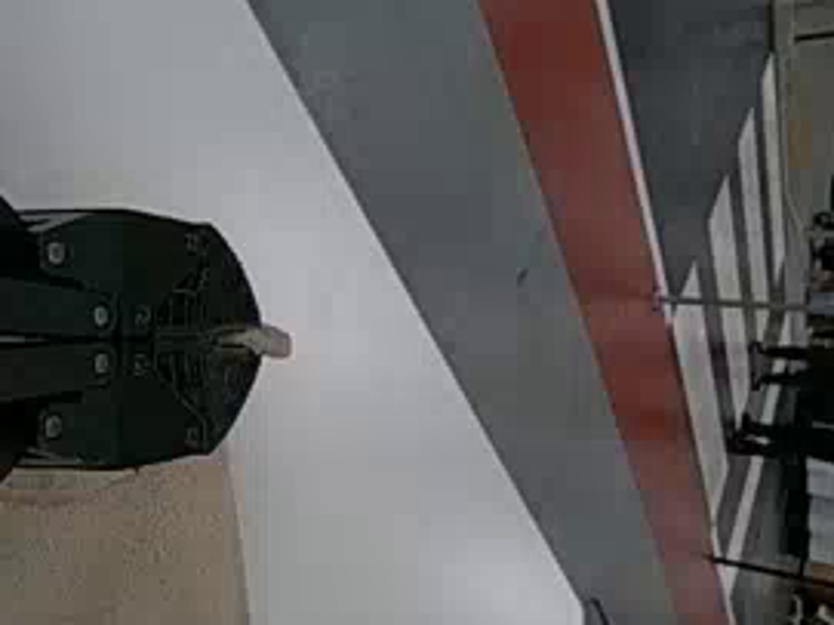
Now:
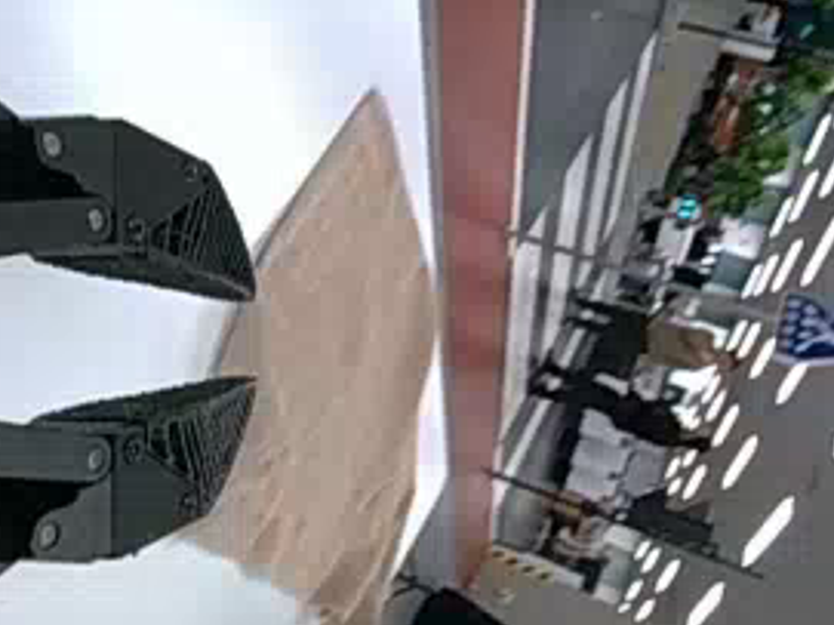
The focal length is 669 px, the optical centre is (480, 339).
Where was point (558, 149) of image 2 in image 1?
[693, 200]
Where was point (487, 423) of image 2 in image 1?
[692, 502]
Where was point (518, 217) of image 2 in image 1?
[665, 281]
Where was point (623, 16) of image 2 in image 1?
[727, 51]
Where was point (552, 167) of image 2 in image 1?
[691, 221]
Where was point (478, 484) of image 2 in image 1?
[700, 573]
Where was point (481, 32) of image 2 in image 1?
[569, 110]
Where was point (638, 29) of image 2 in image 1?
[750, 57]
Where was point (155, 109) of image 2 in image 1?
out of view
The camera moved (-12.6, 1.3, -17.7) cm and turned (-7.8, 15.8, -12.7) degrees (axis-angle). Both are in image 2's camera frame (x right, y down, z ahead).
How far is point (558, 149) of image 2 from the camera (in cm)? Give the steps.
Same point in image 1: (693, 200)
Lens distortion: small
Without the rotation = (693, 200) rotated by (7.8, -15.8, 12.7) degrees = (541, 142)
Disparity in x = 541 - 558 = -17 px
Pixels from centre = 541 - 480 = 61 px
Depth = (focal length * move right - pixels from centre * move ahead) / disparity = (669 * (-12.6) - 61 * (-17.7)) / (-17) = (-8429.4 - (-1079.7)) / (-17) = -7349.7 / (-17) = 432.3 cm
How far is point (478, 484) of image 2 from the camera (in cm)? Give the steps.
Same point in image 1: (700, 573)
Lens distortion: small
Without the rotation = (700, 573) rotated by (7.8, -15.8, 12.7) degrees = (463, 487)
Disparity in x = 463 - 478 = -15 px
Pixels from centre = 463 - 480 = -17 px
Depth = (focal length * move right - pixels from centre * move ahead) / disparity = (669 * (-12.6) - (-17) * (-17.7)) / (-15) = (-8429.4 - 300.9) / (-15) = -8730.3 / (-15) = 582.0 cm
